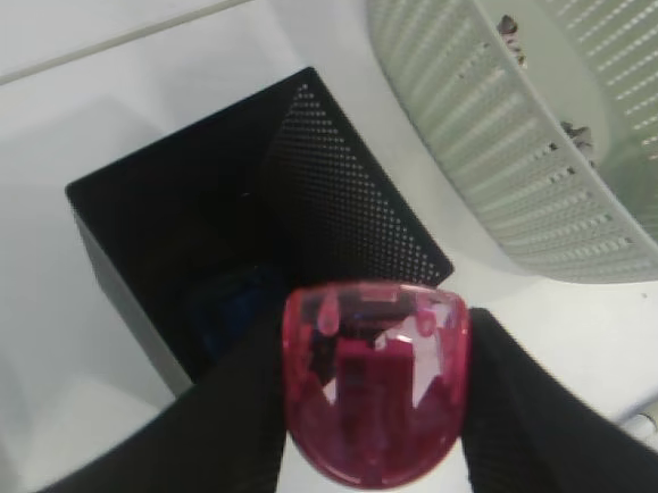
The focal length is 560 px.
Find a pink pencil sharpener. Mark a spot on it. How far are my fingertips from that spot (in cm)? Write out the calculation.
Where the fingertips would meet: pixel (374, 348), depth: about 12.0 cm
Pink pencil sharpener: pixel (377, 351), depth: about 10.0 cm
Forward = object depth - fingertip depth = 10.0 - 12.0 = -2.0 cm
Right of the fingertips: about 0.0 cm
Down from the fingertips: about -0.5 cm
Straight-line distance = sqrt(forward^2 + right^2 + down^2) = sqrt((-2.0)^2 + 0.0^2 + (-0.5)^2) = 2.1 cm
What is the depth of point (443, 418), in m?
0.102
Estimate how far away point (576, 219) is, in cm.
22.2
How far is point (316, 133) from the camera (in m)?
0.165
